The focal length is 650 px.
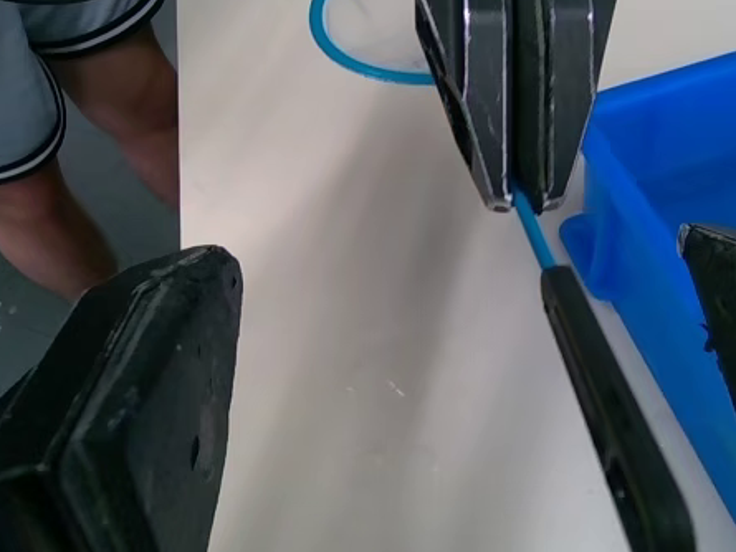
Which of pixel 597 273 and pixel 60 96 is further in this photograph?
pixel 60 96

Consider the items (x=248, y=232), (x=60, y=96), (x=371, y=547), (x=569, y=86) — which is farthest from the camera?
(x=60, y=96)

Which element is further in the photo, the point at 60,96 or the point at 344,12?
the point at 60,96

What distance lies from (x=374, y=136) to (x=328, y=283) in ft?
0.318

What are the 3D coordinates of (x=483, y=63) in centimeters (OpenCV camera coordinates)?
(1.8, -3.3, 9.7)

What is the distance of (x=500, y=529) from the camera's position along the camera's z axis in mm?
240

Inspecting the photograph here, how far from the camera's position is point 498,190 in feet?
0.332

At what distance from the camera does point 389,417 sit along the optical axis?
0.888 feet

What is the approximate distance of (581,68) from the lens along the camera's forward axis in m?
0.097

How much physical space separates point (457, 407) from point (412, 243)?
0.085m

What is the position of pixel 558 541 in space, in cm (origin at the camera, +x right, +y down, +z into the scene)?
(6.7, 9.4, 23.3)

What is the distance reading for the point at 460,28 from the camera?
9.6 centimetres

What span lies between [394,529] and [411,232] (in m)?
0.136

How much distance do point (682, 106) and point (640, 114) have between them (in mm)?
18

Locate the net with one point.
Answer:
(374, 10)

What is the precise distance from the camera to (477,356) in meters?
0.277

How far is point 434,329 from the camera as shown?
28.7 centimetres

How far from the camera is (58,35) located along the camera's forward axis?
0.624 meters
